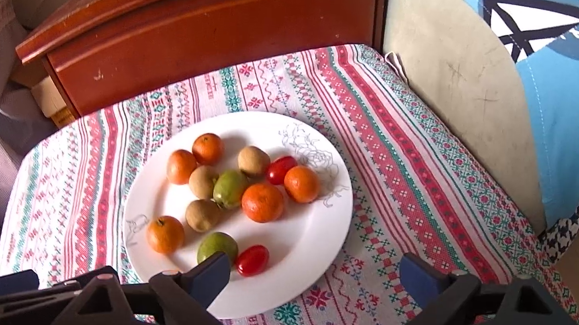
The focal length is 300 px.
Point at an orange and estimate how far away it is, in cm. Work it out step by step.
Pixel: (261, 201)
Edge pixels: (241, 202), (283, 202)
Span in pixels = 283 - 241 = 42 px
True span ~ 3.4 cm
Distance = focal length * true span / span in pixels = 300 * 3.4 / 42 = 24.3 cm
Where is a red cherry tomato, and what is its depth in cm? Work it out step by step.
Pixel: (252, 261)
Edge pixels: (237, 271), (268, 250)
Span in pixels = sqrt((268 - 237)**2 + (271 - 250)**2) = 37 px
True span ~ 2.7 cm
Distance = focal length * true span / span in pixels = 300 * 2.7 / 37 = 21.9 cm
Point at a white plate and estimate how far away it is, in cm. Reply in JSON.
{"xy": [306, 239], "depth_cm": 22.9}
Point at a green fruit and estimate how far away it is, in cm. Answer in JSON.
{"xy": [217, 241], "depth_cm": 20.2}
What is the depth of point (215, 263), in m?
0.115
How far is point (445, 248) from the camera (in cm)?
22.2
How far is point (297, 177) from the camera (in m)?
0.235
